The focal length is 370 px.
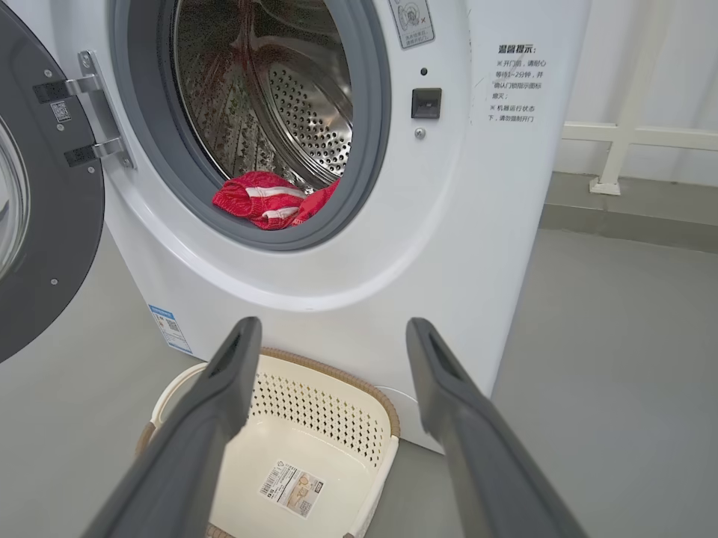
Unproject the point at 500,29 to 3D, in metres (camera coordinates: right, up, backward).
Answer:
(0.084, 0.143, -0.223)

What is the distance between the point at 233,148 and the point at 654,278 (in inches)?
33.57

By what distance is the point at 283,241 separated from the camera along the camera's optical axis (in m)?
0.416

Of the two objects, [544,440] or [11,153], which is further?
[544,440]

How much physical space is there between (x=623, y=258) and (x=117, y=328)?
1.115m

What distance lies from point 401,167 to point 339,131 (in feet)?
1.317

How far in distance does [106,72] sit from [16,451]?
599 millimetres

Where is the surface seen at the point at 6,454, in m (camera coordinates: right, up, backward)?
(-0.564, -0.300, -0.505)

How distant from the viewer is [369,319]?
1.324ft

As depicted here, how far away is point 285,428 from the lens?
1.769 ft

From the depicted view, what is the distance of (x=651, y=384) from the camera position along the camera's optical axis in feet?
1.906

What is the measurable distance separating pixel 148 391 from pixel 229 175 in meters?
0.408

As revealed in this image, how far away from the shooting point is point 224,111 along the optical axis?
596 millimetres

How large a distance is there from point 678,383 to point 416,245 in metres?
0.530

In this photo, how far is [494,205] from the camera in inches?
11.18

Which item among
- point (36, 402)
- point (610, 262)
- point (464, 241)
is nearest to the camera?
point (464, 241)

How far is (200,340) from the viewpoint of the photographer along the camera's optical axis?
0.598 meters

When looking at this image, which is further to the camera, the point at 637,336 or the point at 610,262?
the point at 610,262

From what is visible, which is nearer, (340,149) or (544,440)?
(544,440)

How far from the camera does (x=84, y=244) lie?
419mm

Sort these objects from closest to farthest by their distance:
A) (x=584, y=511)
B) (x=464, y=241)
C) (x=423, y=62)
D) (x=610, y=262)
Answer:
1. (x=423, y=62)
2. (x=464, y=241)
3. (x=584, y=511)
4. (x=610, y=262)

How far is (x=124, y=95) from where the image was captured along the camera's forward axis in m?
0.384

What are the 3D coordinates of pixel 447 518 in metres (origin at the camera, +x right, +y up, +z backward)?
(0.104, -0.296, -0.440)
